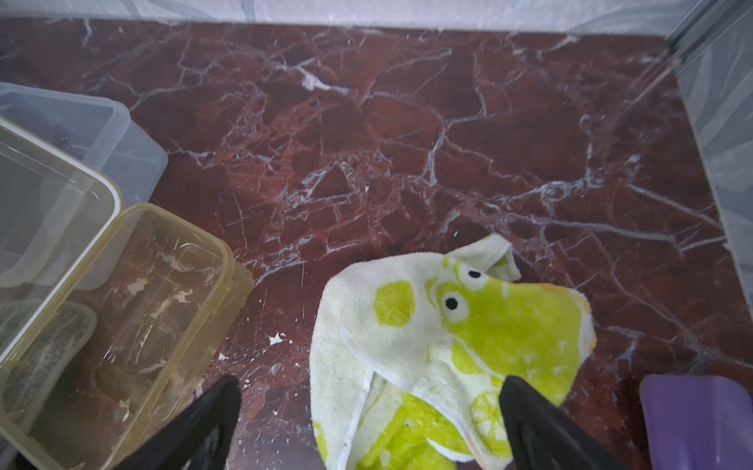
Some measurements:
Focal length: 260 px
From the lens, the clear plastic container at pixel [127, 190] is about 10.6 in away.
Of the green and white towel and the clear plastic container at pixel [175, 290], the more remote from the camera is the clear plastic container.
